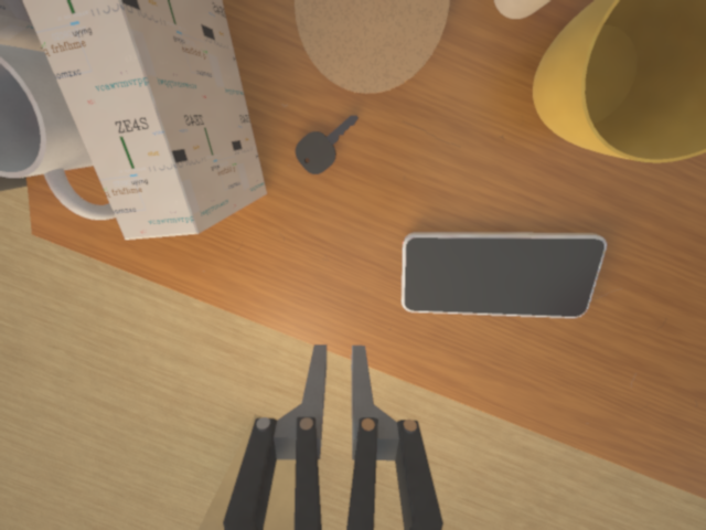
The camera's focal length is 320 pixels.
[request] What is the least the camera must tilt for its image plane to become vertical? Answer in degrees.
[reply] 64°
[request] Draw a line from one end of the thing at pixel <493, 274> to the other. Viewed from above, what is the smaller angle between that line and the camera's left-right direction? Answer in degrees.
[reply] 2°
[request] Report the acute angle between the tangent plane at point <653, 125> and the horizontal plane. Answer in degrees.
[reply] 83°
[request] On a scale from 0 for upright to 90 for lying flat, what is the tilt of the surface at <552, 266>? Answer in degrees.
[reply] 90°
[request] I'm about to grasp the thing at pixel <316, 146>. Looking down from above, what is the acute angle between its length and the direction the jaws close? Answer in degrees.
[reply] 41°
